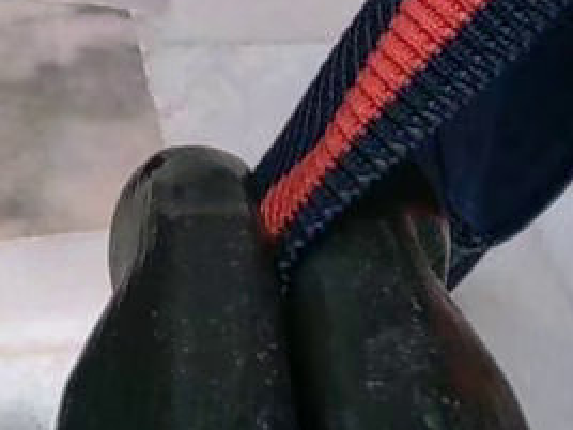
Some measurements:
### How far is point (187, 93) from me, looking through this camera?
Around 94.0 cm.

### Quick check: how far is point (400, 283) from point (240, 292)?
Around 1.2 cm.

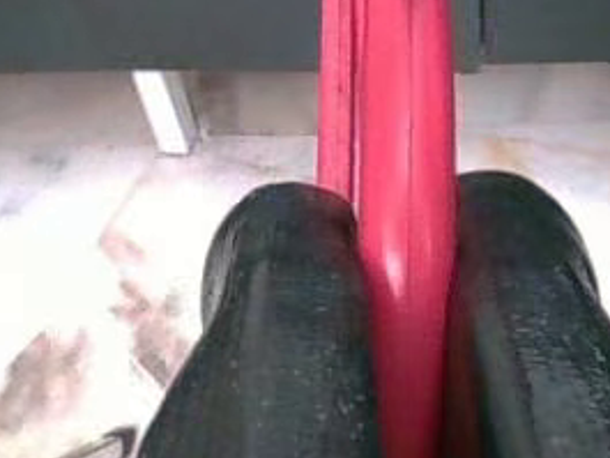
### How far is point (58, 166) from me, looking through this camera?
Around 117.5 cm.

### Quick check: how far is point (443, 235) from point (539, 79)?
Around 110.2 cm.

